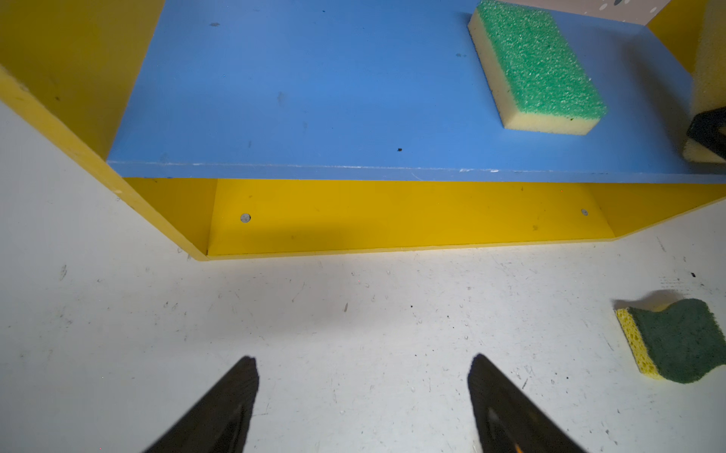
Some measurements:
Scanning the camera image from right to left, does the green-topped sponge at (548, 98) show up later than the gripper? no
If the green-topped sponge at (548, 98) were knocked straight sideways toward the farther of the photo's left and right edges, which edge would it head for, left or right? left
